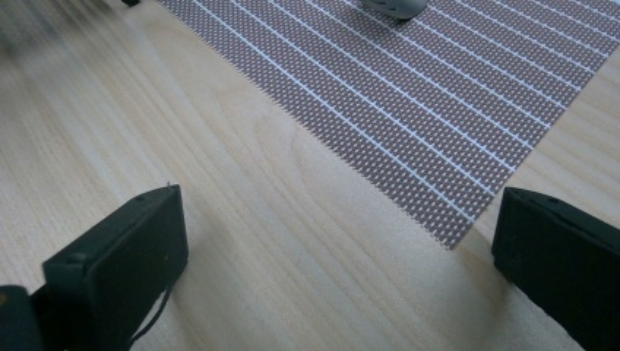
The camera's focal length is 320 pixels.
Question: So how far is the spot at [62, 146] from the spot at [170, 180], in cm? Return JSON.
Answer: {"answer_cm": 4.5}

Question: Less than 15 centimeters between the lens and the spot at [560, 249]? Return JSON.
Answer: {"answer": true}

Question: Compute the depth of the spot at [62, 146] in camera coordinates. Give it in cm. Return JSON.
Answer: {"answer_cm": 11.6}

